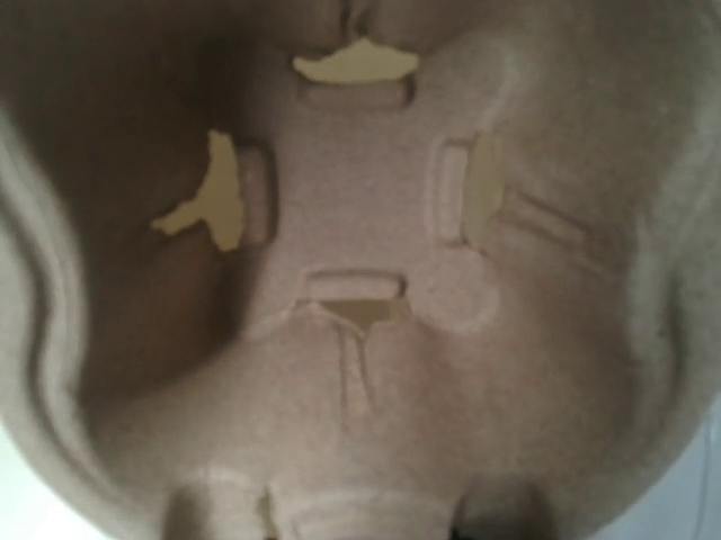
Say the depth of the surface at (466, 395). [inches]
3.7 inches

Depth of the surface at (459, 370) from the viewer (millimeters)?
97 millimeters

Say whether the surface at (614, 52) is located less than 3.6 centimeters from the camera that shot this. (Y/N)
N

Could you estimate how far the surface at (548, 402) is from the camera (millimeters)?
87 millimeters

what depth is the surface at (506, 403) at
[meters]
0.090 meters

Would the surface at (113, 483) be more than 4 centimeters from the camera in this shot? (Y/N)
Y

